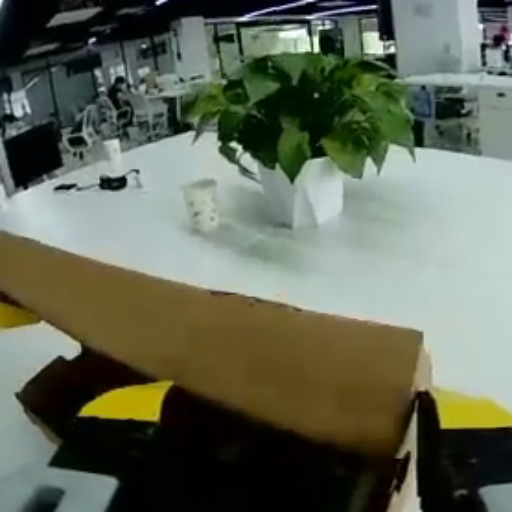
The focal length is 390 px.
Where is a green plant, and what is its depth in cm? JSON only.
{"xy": [290, 109], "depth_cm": 56.8}
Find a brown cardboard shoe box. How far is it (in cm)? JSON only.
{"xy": [111, 312], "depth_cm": 14.5}
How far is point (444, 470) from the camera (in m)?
0.065
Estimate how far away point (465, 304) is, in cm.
42.8
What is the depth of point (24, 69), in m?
4.814
